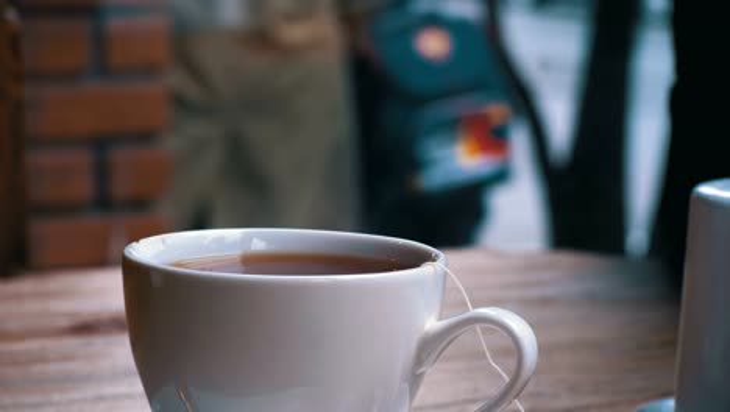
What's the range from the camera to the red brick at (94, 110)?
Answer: Approx. 2.09 m.
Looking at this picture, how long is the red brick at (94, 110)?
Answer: Approx. 0.21 m.
